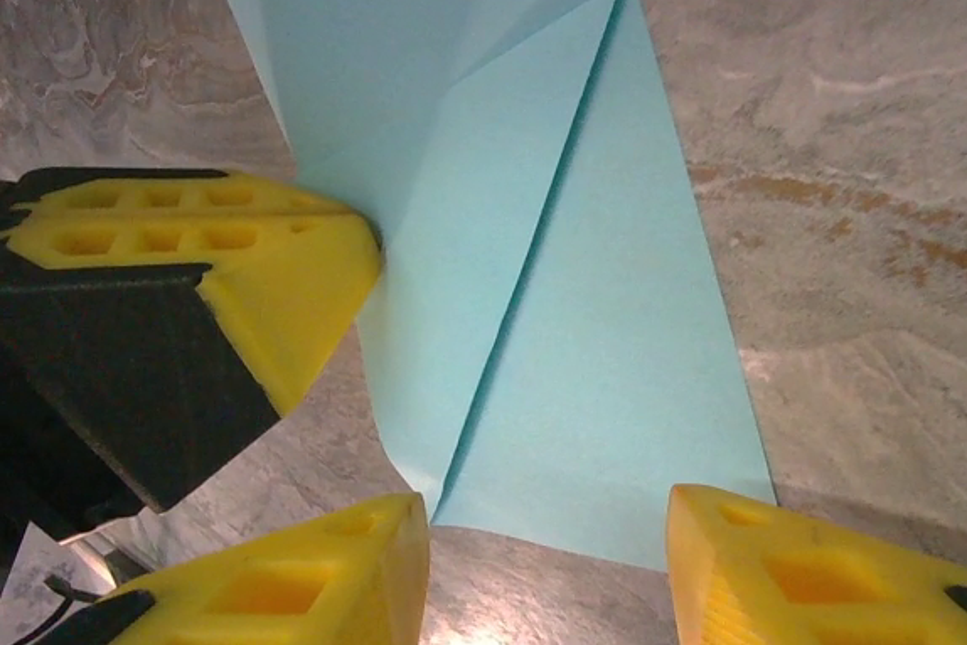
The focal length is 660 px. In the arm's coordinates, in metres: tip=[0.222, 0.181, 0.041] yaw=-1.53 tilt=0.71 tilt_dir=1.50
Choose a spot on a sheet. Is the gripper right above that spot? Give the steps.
Sheet: at (590, 374)
Spot straight below the gripper: (656, 427)
Gap right in the picture ≈ -0.014 m
Gap up in the picture ≈ 0.007 m
Picture right, in the arm's axes = (cos(yaw), sin(yaw)) = (cos(-1.53), sin(-1.53)) = (0.041, -0.999)
Picture up, in the arm's axes = (-sin(yaw), cos(yaw)) = (0.999, 0.041)
Move = gap right · picture right + gap up · picture up = -0.014 · (0.041, -0.999) + 0.007 · (0.999, 0.041) = (0.006, 0.014) m
Goal = tip + move = (0.222, 0.181) + (0.006, 0.014) = (0.228, 0.195) m
Distance to move = √(0.006² + 0.014²) = 0.015 m
Lined up (within 0.02 m)? 0.015 < 0.02, so yes
